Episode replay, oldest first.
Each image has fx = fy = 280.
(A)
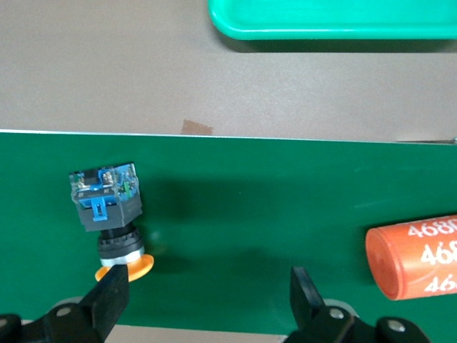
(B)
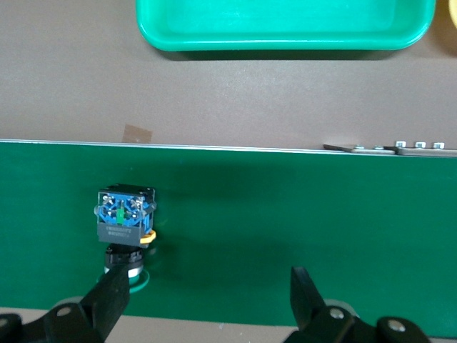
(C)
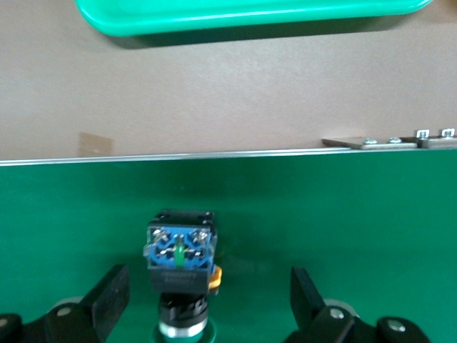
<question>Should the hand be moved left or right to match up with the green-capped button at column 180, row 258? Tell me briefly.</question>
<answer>Left, I think.</answer>
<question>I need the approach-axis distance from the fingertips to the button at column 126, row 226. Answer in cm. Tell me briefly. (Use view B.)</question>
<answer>Approx. 3.8 cm.</answer>
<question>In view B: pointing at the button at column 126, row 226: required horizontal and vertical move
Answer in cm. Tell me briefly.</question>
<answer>Shift it 6.4 cm left and 1.7 cm up.</answer>
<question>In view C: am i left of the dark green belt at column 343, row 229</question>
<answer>Yes</answer>
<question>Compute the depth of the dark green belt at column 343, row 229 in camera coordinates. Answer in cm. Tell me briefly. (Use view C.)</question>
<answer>It's about 16.5 cm away.</answer>
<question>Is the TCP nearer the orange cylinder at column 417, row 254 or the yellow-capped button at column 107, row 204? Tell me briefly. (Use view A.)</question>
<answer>Closest is the yellow-capped button.</answer>
